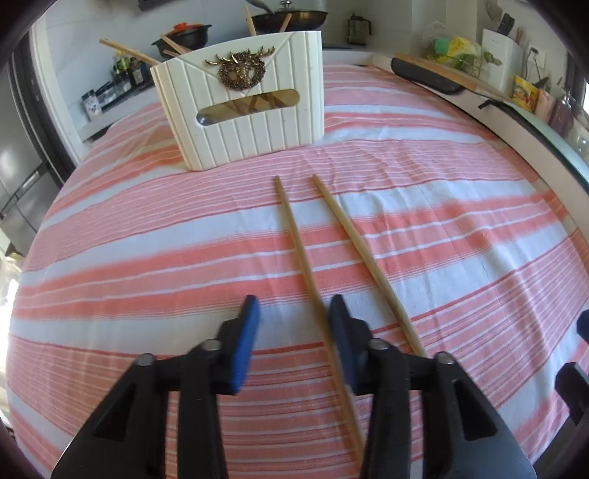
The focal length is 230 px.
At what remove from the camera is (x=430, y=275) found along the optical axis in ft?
0.423

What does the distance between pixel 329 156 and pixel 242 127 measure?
89 millimetres

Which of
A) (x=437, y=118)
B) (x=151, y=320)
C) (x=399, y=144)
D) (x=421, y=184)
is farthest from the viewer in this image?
(x=437, y=118)

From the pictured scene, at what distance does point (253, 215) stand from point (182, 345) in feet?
0.348

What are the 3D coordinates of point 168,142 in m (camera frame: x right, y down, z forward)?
(-0.184, -0.150, 0.276)

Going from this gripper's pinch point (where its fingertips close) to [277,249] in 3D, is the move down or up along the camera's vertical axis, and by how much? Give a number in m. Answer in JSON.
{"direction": "up", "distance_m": 0.031}

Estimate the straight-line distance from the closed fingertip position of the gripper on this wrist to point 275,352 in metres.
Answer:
0.031

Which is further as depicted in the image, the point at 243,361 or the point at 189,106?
the point at 189,106

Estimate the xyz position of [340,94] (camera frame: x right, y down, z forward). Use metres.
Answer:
(0.082, -0.256, 0.324)

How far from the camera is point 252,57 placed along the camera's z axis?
0.138m

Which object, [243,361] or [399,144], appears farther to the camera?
[399,144]

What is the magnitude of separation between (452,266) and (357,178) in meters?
0.109

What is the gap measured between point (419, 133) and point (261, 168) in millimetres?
212

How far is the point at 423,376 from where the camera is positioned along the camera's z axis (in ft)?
0.204

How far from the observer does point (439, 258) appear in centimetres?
13.5

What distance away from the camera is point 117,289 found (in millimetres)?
140

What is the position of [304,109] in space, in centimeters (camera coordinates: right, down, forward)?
(1.1, -13.0, 19.2)

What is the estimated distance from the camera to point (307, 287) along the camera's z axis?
0.437 ft

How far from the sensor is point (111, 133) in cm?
40.4

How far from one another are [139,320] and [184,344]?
43mm

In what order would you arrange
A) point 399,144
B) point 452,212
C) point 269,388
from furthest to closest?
point 399,144, point 452,212, point 269,388

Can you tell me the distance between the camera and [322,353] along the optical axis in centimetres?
10.9

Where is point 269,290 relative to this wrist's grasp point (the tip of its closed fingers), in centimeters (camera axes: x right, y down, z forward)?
(-1.3, -0.7, 0.3)

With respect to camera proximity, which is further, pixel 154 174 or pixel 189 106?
pixel 154 174

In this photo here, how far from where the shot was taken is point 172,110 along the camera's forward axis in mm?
160

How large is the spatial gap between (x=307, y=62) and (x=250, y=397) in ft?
0.819

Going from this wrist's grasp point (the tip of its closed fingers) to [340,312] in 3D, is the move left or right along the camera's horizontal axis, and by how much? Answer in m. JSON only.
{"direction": "right", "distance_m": 0.022}
